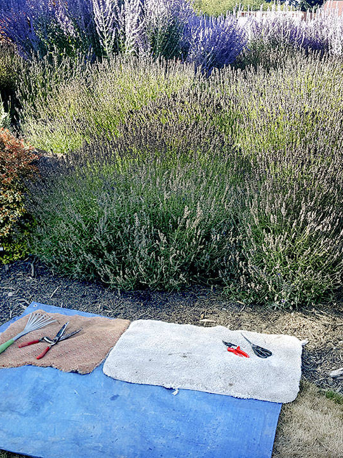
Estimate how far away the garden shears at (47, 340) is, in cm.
286.1
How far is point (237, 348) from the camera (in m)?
2.811
